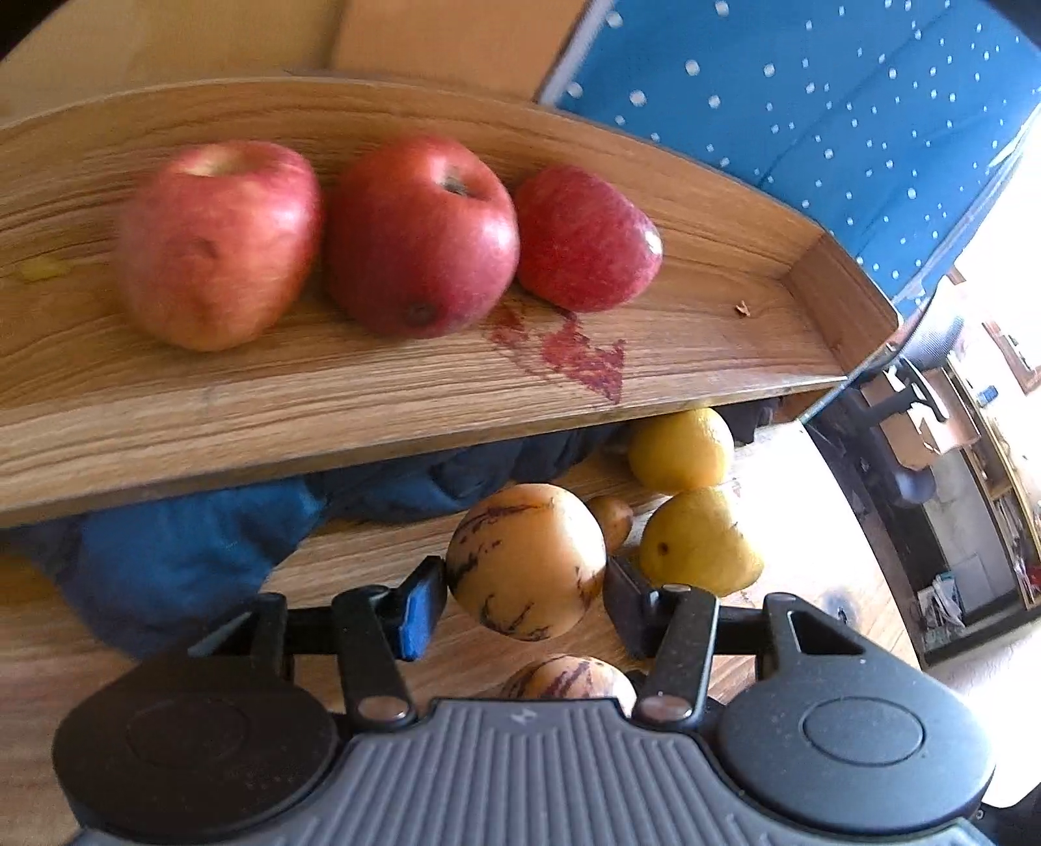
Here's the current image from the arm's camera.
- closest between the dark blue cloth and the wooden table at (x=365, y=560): the dark blue cloth
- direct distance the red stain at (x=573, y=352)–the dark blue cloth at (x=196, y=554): 15.9 cm
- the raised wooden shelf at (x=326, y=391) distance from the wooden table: 7.6 cm
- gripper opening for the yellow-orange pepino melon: 4.3 cm
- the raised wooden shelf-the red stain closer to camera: the raised wooden shelf
